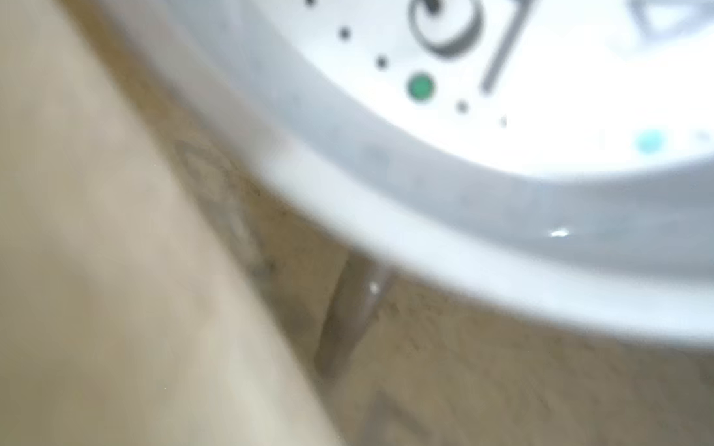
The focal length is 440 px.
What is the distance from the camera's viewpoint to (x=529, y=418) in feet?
0.520

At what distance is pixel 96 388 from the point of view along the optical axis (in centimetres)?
5.5

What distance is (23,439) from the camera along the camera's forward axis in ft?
0.215

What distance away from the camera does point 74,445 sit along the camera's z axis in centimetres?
6.4
